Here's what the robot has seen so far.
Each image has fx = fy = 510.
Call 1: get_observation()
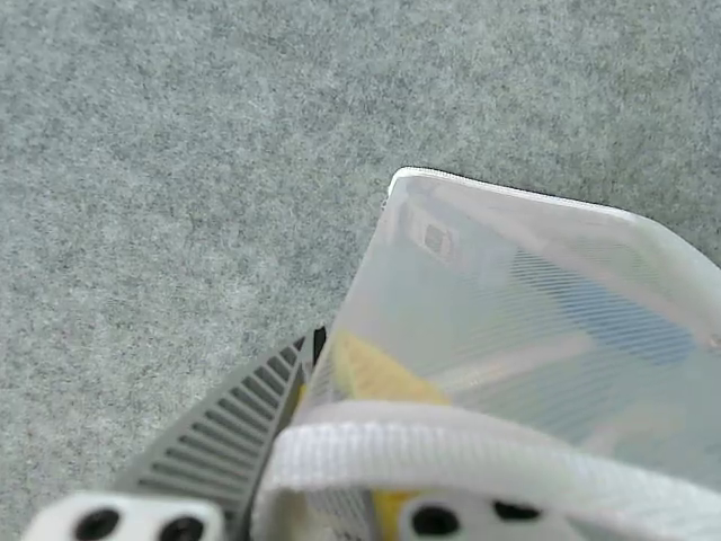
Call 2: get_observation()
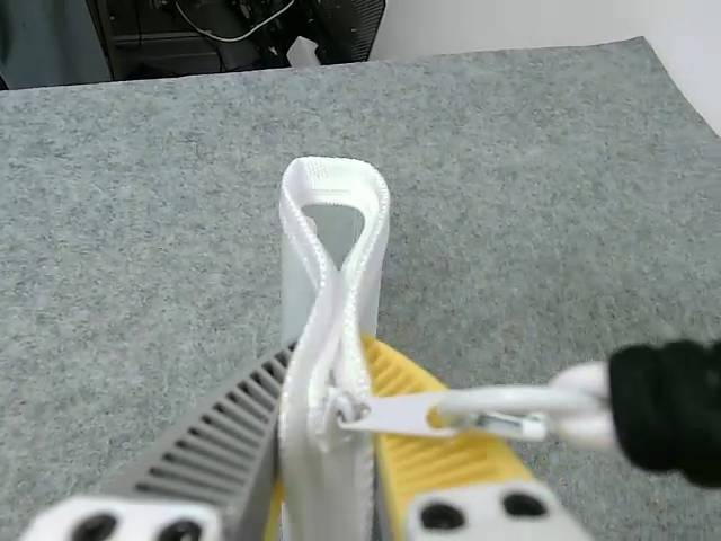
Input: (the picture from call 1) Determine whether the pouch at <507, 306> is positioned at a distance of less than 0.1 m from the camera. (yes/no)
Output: no
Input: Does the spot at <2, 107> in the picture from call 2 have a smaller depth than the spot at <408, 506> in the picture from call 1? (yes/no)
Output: no
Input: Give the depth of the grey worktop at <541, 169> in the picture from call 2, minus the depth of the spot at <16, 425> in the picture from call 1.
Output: 0.250 m
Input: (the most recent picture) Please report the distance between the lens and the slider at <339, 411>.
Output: 0.103 m
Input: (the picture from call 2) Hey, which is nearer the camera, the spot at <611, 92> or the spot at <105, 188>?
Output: the spot at <105, 188>
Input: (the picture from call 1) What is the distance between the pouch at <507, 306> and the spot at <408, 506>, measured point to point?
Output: 0.133 m
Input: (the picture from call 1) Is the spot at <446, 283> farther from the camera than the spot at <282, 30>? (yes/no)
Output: no
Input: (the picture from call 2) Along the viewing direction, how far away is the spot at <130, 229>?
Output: 0.344 m
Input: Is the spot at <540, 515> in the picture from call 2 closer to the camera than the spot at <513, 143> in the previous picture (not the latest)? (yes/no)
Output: yes
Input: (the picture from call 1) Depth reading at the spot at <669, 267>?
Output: 0.203 m
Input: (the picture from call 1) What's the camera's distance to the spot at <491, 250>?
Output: 0.179 m
